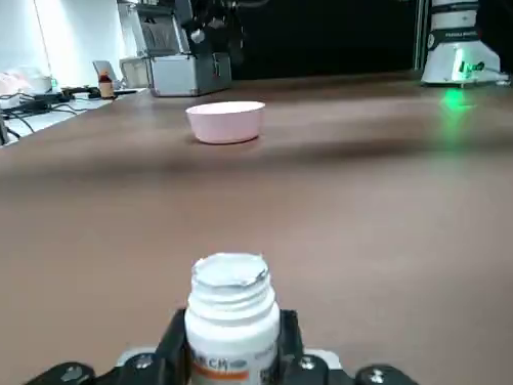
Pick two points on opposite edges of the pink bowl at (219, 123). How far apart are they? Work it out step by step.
Actual span ≈ 10.5 cm
Opposite edges: (189, 122), (261, 122)
Span in the image = 261 - 189 = 72 px
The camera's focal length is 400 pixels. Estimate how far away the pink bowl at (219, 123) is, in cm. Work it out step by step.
Distance = focal length × actual span / span in the image = 400 × 10.5 / 72 = 58.3 cm
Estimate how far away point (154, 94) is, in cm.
137.0
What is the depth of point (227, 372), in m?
0.13
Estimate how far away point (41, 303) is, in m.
0.23
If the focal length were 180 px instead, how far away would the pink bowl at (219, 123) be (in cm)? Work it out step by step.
Distance = focal length × actual span / span in the image = 180 × 10.5 / 72 = 26.2 cm
